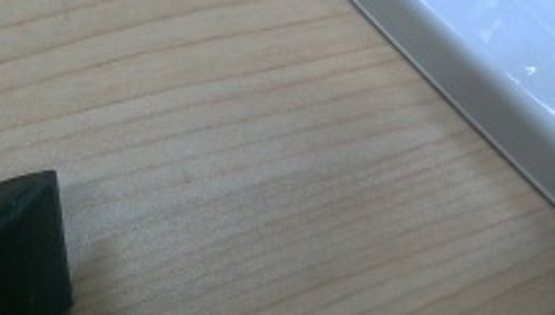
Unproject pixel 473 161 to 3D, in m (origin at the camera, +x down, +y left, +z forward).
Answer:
(0.001, -0.039, 0.110)

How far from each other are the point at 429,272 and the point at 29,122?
0.083 metres

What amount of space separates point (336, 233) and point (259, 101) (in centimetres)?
3.2

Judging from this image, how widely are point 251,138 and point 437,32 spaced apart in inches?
1.74

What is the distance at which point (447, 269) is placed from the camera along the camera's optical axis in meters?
0.099

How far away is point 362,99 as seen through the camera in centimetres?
11.6

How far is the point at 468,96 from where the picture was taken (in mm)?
114

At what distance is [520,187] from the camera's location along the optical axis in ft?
0.351

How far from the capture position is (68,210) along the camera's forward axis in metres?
0.105

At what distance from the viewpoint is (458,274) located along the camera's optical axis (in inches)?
3.90

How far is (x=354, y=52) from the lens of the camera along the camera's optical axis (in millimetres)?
122

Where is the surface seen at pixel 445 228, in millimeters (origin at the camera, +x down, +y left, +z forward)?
(13, -31, 103)

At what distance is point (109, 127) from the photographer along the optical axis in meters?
0.113

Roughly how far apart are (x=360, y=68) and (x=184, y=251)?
53mm

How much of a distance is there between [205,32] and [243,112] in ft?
0.073

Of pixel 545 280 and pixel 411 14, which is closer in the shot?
pixel 545 280

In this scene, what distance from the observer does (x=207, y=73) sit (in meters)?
0.119

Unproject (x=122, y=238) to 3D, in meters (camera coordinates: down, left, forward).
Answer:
(0.015, 0.028, 0.102)

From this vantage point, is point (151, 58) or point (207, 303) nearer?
point (207, 303)
